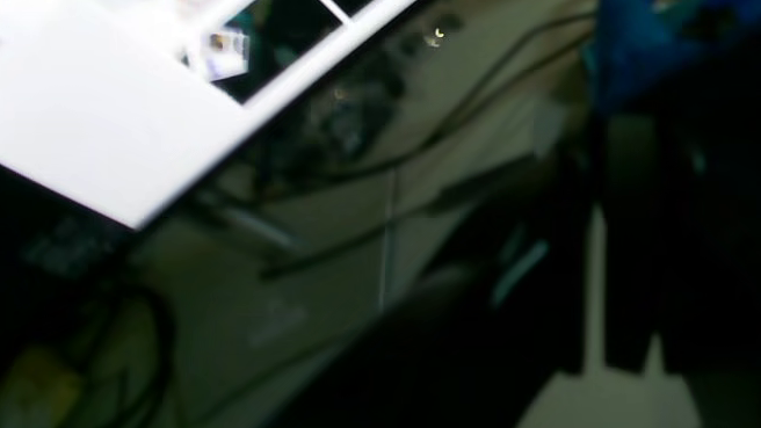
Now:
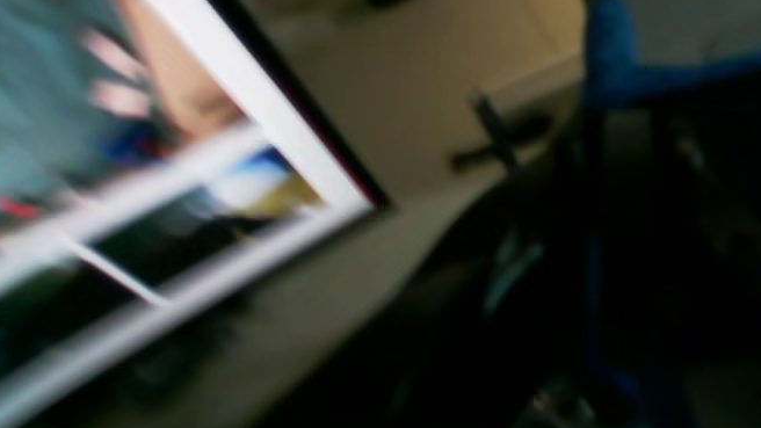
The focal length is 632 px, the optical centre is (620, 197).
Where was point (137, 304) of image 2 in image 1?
[335, 22]
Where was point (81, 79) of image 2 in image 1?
out of view
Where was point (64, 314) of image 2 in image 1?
[295, 26]
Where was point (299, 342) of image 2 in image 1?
[445, 108]
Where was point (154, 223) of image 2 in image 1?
out of view
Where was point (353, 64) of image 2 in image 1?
out of view
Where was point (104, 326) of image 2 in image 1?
[313, 39]
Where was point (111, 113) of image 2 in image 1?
out of view
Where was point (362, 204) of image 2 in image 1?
out of view
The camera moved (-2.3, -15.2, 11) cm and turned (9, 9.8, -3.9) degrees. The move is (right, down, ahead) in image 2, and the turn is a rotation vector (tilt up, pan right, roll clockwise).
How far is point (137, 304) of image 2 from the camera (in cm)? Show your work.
Match in image 1: (335, 22)
Lens distortion: small
Corrected for the turn = (335, 22) rotated by (-9, -9.8, 3.9) degrees = (216, 90)
Parallax in y = 90 - 304 = -214 px
Pixels from centre = 90 - 197 = -107 px
Depth = (focal length * move down - pixels from centre * move ahead) / parallax = (632 * (-15.2) - (-107) * 11) / (-214) = (-9606.4 - (-1177)) / (-214) = -8429.4 / (-214) = 39.4 cm
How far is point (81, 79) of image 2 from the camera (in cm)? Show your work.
Match in image 1: out of view, so can't triangulate
Depth by eye ≈ 31.4 cm
